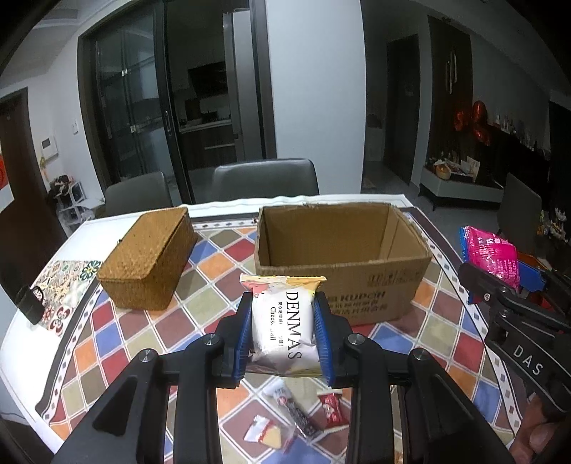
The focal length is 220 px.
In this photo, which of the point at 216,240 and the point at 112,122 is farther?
the point at 112,122

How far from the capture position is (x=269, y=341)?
9.1 cm

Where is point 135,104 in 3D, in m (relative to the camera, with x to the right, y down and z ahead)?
(-1.126, -1.055, 1.142)

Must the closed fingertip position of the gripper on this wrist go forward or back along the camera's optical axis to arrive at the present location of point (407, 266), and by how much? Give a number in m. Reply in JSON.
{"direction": "forward", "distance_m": 0.113}

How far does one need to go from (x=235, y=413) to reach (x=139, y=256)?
0.333m

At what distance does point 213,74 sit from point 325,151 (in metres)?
2.676

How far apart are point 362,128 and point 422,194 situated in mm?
1566

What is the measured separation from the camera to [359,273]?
0.812 ft

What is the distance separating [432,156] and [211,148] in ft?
10.171

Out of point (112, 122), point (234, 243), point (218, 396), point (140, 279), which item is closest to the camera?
point (218, 396)

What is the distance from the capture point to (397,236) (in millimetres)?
340

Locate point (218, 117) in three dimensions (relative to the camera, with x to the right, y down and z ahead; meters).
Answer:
(-1.050, -2.025, 3.040)

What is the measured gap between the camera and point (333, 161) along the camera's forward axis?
1.385 meters

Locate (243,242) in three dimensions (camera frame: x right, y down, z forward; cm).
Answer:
(-9.7, 0.0, 54.1)

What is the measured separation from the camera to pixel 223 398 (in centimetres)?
24.8

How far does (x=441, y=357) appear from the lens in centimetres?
25.6

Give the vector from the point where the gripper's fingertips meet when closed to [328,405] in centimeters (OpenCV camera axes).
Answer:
(5.9, 17.6, 9.2)

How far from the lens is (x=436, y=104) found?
5.225 ft

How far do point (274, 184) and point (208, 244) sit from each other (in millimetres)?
327

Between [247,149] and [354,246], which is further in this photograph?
[247,149]

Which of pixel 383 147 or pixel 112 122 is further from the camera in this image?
pixel 383 147

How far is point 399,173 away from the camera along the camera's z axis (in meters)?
2.804

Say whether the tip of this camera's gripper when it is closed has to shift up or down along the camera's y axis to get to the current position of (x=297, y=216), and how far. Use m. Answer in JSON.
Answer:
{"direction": "up", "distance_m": 0.079}

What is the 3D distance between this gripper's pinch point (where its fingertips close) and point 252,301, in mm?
30

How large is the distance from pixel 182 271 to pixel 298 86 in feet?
4.004

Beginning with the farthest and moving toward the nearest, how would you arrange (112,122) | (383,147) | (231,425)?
1. (383,147)
2. (112,122)
3. (231,425)

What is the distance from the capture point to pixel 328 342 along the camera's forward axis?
0.243ft
